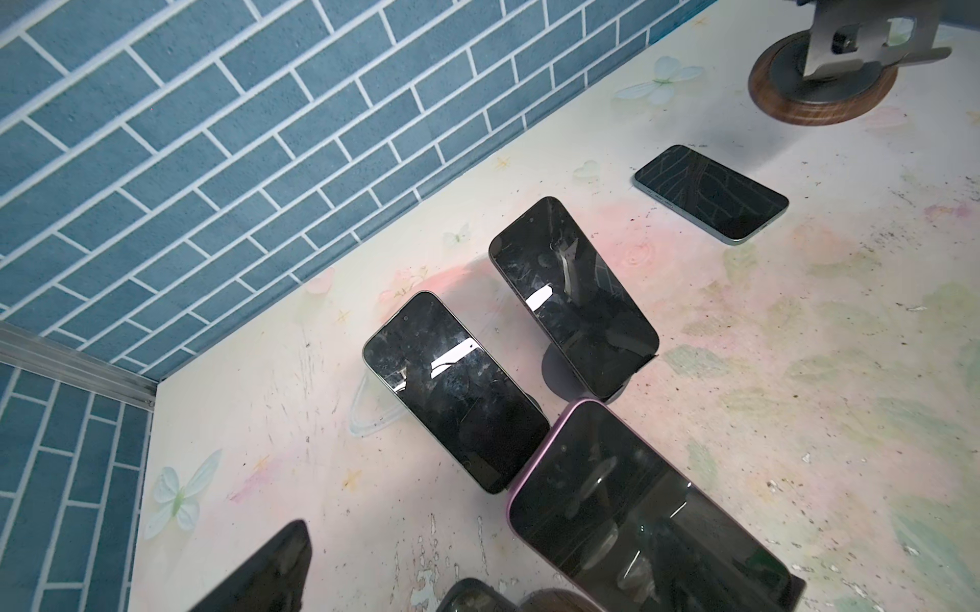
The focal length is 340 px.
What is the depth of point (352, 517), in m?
0.347
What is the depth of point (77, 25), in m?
0.329
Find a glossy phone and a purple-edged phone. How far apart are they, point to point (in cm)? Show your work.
Glossy phone: pixel (546, 258), depth ≈ 27.1 cm
Purple-edged phone: pixel (624, 526), depth ≈ 16.3 cm
Offset across the image ≈ 14.2 cm
Depth offset = 27.1 - 16.3 = 10.8 cm
Distance = √(offset across the image² + depth offset²) = √(14.2² + 10.8²) = 17.8 cm
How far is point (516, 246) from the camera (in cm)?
27.0
